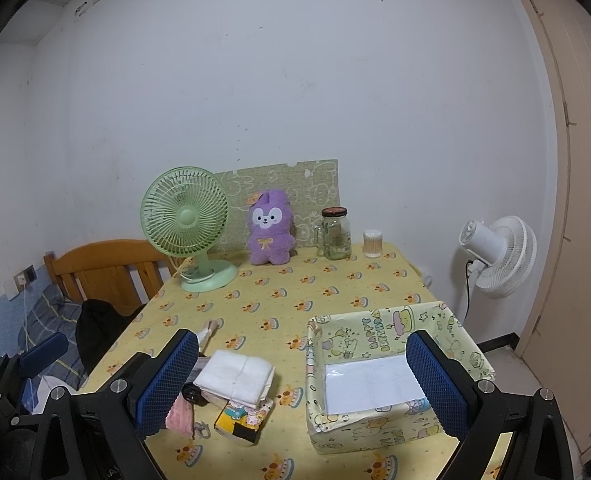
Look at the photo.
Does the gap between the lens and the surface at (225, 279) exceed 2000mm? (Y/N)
N
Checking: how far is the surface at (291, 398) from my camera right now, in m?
Looks like 0.298m.
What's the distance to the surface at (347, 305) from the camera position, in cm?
The depth is 49.6cm.
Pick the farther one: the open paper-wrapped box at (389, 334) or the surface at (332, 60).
The more distant is the surface at (332, 60).
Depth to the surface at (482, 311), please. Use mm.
913mm from the camera.
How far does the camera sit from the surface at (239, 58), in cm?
I'd estimate 63.7cm.
